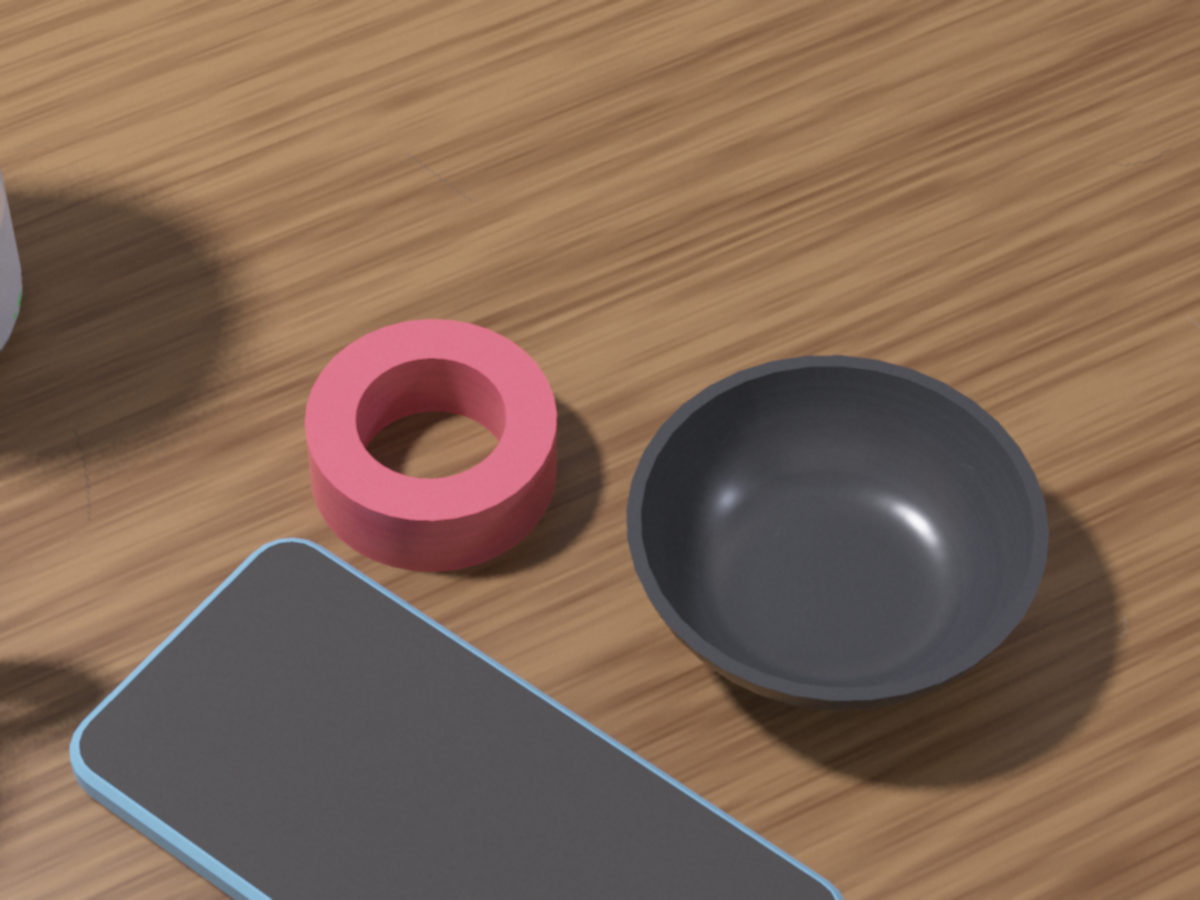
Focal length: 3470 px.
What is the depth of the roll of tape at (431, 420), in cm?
77.1
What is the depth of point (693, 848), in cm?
68.5
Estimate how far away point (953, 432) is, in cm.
73.0
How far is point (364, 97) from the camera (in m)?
0.813
